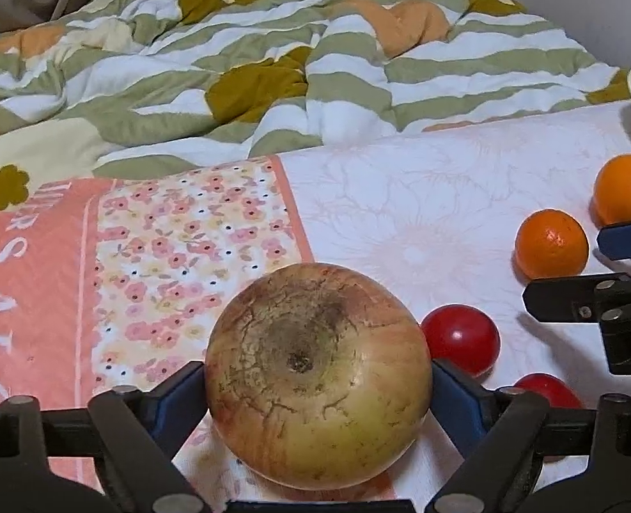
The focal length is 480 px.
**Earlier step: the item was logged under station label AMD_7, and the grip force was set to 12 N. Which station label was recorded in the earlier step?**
The station label recorded was AMD_7.

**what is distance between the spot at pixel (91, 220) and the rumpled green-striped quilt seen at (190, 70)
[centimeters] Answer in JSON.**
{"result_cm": 53.3}

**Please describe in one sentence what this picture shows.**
A gripper's dark jaws are positioned around a large, round, brownish-yellow item with a cracked surface, with smaller red and orange round items nearby on patterned fabric and a striped quilt behind them.

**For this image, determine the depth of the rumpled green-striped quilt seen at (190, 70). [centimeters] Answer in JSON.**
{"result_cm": 69.6}

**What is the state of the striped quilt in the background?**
Rumpled and spread out

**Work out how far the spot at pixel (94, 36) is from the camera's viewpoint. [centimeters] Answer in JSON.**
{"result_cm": 81.6}

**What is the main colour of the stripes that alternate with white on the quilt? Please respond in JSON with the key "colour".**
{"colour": "green"}

